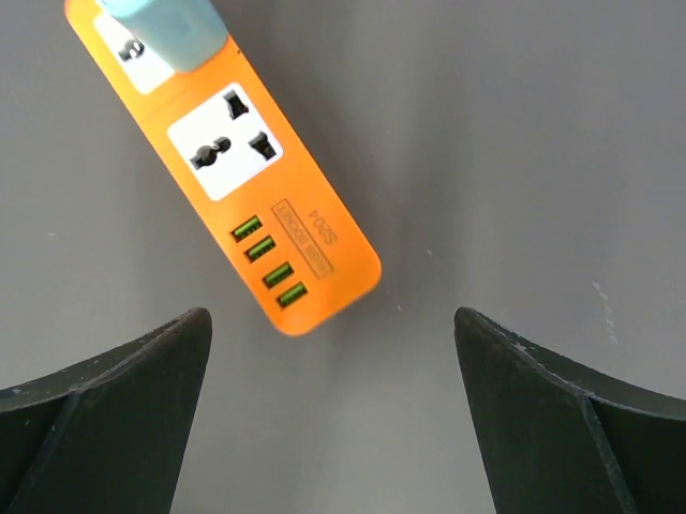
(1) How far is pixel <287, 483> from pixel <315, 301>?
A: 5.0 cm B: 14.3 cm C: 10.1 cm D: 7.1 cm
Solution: C: 10.1 cm
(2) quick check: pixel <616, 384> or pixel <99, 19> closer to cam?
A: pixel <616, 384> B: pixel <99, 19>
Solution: A: pixel <616, 384>
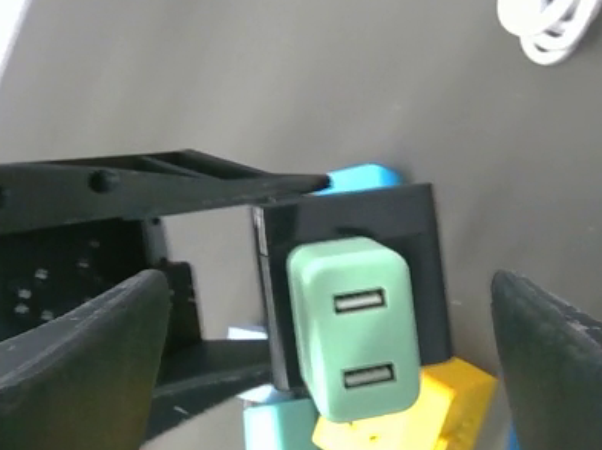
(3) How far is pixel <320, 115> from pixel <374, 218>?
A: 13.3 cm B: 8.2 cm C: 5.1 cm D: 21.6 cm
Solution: D: 21.6 cm
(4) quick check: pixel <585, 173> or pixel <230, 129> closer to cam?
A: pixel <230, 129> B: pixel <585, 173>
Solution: B: pixel <585, 173>
